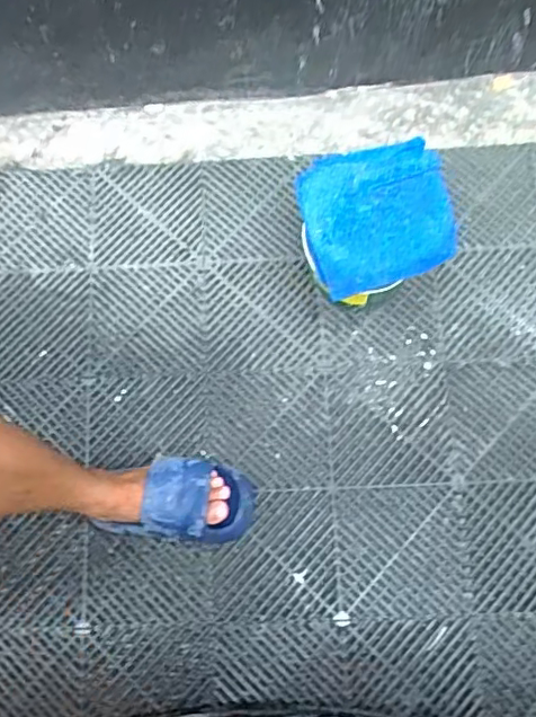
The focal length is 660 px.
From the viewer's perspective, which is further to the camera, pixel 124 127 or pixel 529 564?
pixel 124 127

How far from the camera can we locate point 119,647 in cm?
100.4

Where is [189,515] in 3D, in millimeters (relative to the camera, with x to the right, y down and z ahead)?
(-112, 224, 930)

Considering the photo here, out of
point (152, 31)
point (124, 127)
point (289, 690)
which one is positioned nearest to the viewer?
point (289, 690)

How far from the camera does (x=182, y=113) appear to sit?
128.1 centimetres

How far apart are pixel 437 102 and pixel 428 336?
0.475 m

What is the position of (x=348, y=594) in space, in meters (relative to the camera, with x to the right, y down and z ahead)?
(0.125, 0.367, 1.018)

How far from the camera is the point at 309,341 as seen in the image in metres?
1.124

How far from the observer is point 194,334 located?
113.9cm

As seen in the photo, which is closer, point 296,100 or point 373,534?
point 373,534

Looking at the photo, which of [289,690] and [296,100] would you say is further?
[296,100]

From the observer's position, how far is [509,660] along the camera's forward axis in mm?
993

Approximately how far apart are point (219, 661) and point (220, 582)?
0.115 m

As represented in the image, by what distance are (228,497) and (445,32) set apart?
87.7cm

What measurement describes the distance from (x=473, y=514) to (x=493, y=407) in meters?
0.181

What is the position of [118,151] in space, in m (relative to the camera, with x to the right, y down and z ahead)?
(-0.288, -0.398, 1.275)

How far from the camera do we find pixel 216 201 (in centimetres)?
120.7

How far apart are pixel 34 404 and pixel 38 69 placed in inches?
23.64

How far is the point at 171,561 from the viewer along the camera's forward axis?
1.037 m

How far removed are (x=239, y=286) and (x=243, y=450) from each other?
28.8 cm

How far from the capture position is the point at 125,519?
951 millimetres

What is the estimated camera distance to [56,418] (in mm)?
1096

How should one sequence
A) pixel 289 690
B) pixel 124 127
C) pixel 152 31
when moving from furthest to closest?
pixel 124 127 > pixel 152 31 > pixel 289 690
